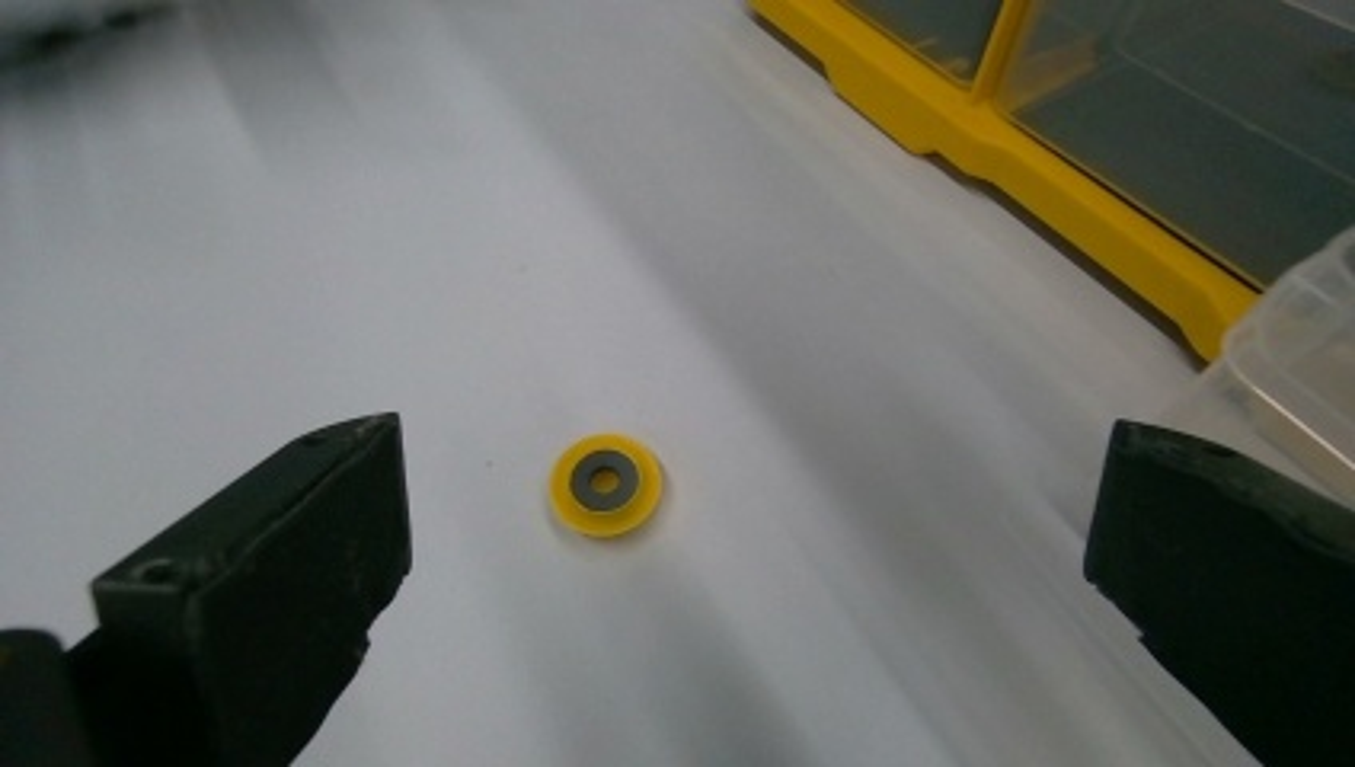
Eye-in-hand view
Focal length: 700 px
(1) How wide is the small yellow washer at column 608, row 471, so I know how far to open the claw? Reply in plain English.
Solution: The real width of the small yellow washer at column 608, row 471 is roughly 1.1 inches.
